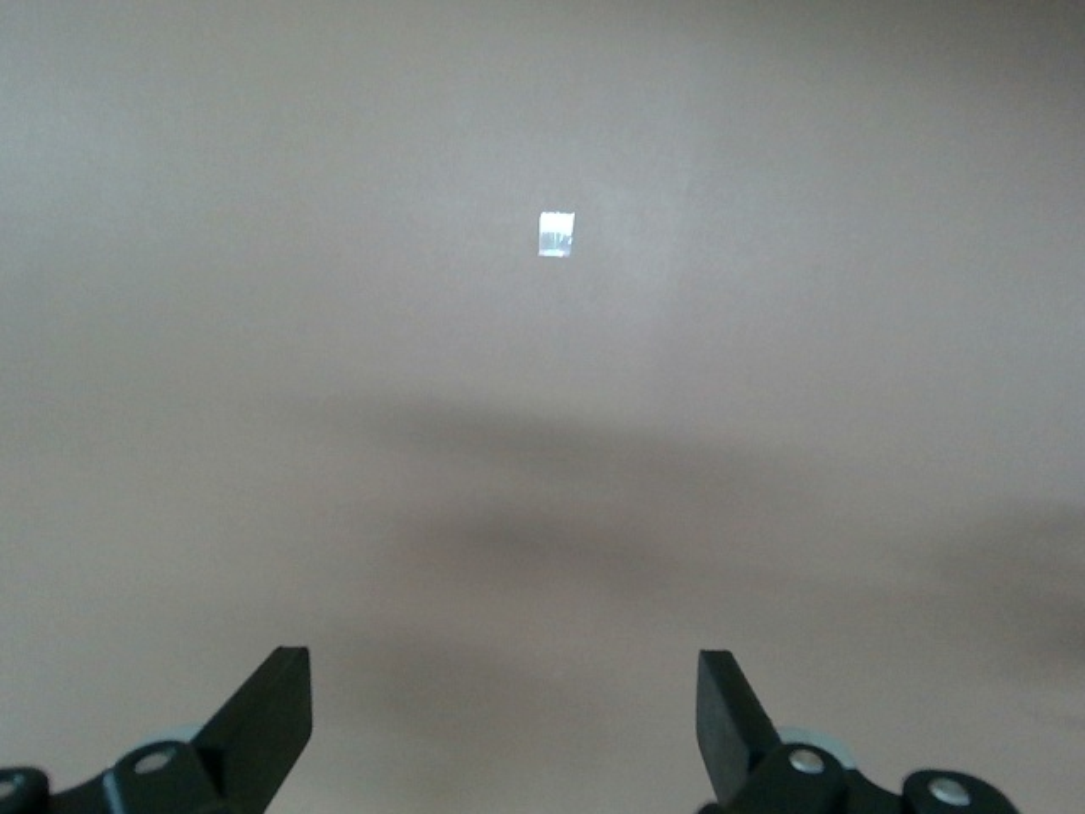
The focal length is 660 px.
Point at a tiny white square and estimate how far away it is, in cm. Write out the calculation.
Position in the image: (555, 224)
Edges: (556, 212), (556, 256)
Apparent size = 256 − 212 = 44 px
Actual size ≈ 3.1 cm
Depth = focal length × actual size / apparent size = 660 × 3.1 / 44 = 46.5 cm
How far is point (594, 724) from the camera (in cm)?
55.7
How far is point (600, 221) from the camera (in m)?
0.476
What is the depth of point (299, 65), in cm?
46.4
